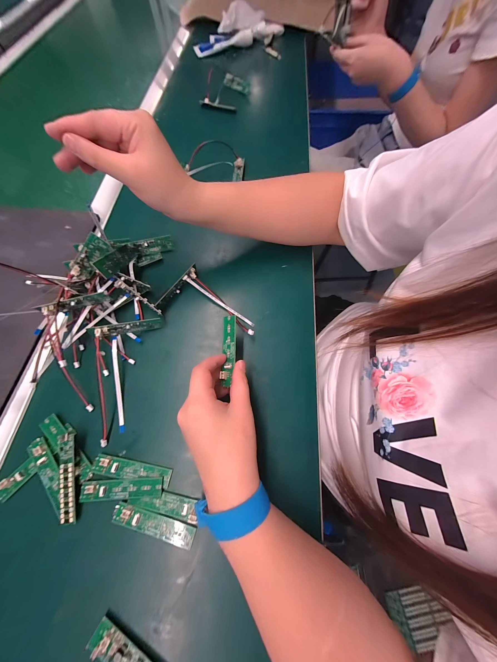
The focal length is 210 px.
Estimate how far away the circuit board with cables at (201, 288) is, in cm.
28.7
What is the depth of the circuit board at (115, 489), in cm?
21.7
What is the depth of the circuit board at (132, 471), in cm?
22.3
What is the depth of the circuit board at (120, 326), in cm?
26.8
